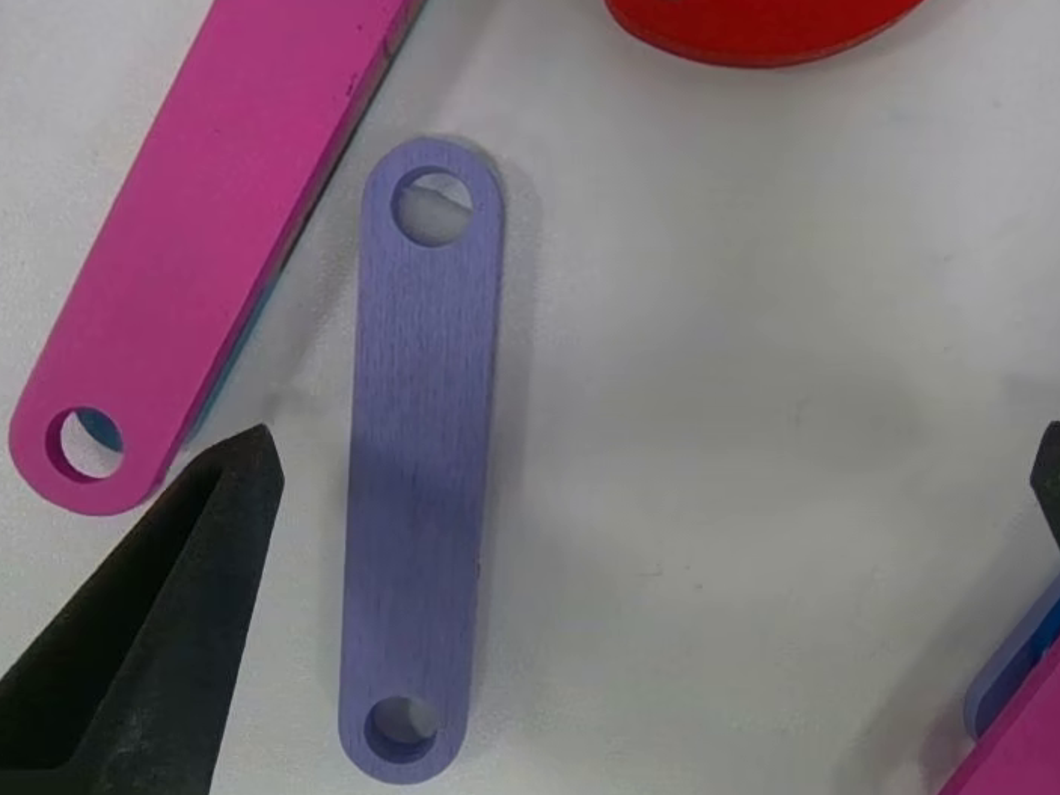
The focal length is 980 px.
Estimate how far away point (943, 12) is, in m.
0.131
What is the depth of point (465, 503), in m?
0.131
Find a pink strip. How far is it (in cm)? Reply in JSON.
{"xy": [223, 216], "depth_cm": 12.0}
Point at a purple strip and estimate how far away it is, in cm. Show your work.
Position in the image: (424, 459)
Endpoints: (400, 784), (438, 136)
Size in the image = sqrt((438 - 400)^2 + (784 - 136)^2) = 649 px
Actual size ≈ 8.9 cm
Distance from the camera = focal length * actual size / size in the image = 980 * 8.9 / 649 = 13.4 cm
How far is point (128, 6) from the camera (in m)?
0.125
